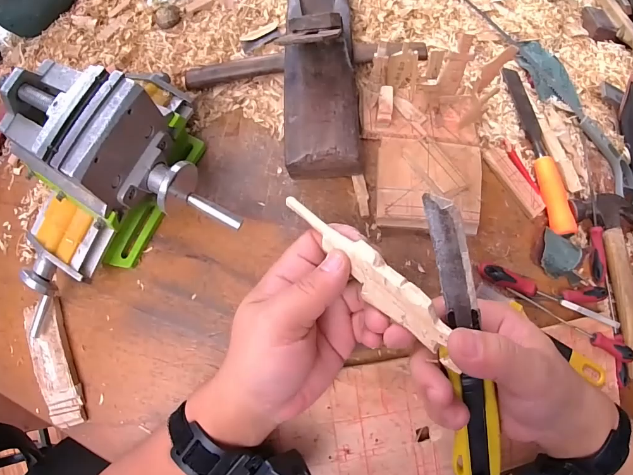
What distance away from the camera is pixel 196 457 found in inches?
8.25

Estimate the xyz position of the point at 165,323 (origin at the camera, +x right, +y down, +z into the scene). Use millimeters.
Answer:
(-129, 70, 307)

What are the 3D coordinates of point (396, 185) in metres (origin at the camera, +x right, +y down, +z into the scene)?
(0.067, -0.044, 0.321)

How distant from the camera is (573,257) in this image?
0.293 m

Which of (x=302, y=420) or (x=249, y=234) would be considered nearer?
(x=302, y=420)

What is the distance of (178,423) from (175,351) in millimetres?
84

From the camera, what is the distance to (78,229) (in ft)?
0.918

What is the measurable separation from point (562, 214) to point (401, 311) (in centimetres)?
21.0

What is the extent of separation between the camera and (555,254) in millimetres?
293

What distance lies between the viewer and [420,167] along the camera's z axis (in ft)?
1.025

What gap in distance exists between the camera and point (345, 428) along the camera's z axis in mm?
269

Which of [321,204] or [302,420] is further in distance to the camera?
[321,204]

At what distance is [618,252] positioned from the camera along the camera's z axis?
29.1cm

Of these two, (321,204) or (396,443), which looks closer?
(396,443)

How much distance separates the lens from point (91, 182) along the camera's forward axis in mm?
226

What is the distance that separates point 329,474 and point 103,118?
0.982 feet

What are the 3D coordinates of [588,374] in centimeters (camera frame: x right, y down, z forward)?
(24.0, 12.1, 26.8)

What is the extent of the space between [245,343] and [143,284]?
0.157 metres

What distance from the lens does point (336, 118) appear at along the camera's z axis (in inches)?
11.94

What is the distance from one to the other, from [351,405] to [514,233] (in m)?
0.208

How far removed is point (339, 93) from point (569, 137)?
247 mm
